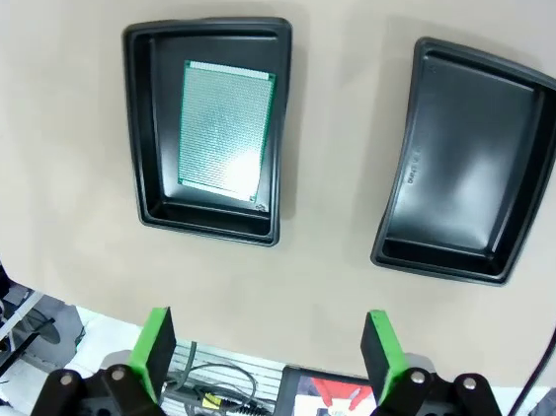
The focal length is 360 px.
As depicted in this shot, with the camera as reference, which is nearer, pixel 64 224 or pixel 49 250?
pixel 64 224

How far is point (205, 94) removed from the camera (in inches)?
11.46

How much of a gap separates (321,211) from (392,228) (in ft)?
0.221

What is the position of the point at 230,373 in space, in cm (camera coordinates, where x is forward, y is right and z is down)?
(68.6, -9.8, 35.0)

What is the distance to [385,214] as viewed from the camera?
10.86 inches

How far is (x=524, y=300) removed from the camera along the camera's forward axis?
316 millimetres

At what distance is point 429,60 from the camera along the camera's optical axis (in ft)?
0.795

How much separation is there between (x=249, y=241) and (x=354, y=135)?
5.14 inches

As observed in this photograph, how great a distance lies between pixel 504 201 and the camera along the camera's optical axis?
0.909 ft

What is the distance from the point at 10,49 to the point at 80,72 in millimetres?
125

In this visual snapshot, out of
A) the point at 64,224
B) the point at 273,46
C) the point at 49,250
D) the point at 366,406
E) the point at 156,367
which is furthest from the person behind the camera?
the point at 366,406

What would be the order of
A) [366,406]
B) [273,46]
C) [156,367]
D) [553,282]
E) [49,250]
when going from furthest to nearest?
[366,406], [49,250], [553,282], [273,46], [156,367]

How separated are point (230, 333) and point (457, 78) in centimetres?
37.5

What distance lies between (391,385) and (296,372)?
58.7 centimetres

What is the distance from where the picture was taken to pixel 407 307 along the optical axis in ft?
1.150

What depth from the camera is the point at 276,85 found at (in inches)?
10.86

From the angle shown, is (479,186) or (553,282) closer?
(479,186)

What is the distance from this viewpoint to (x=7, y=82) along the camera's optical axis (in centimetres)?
32.1

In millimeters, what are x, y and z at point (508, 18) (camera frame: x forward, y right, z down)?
(210, 185, -153)

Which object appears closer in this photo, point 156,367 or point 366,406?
point 156,367

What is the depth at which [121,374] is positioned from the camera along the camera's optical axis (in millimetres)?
86

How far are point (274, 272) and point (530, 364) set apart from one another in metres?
0.373

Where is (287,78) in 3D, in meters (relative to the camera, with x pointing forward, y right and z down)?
(0.246, 0.008, -0.095)
